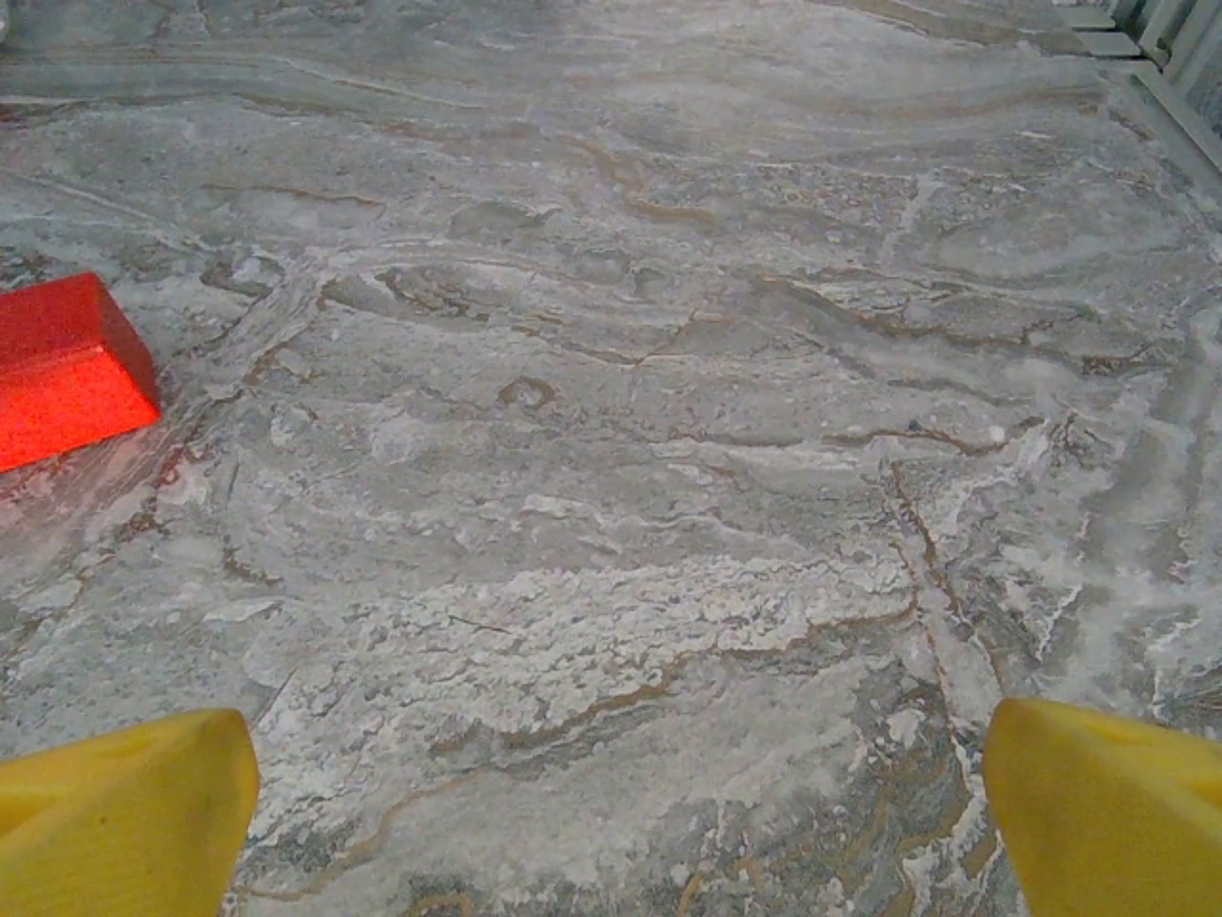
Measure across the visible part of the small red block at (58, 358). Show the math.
Real span ≈ 4.0 cm
Edge pixels: (36, 286), (85, 446)
Apparent span = √((85 - 36)² + (446 - 286)²) = 167 px
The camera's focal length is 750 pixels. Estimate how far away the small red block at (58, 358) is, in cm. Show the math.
Depth = focal length × real span / apparent span = 750 × 4.0 / 167 = 18.0 cm
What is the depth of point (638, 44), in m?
0.32
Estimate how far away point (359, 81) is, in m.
0.30
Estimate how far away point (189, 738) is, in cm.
8.2
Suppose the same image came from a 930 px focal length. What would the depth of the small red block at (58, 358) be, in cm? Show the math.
Depth = focal length × real span / apparent span = 930 × 4.0 / 167 = 22.3 cm
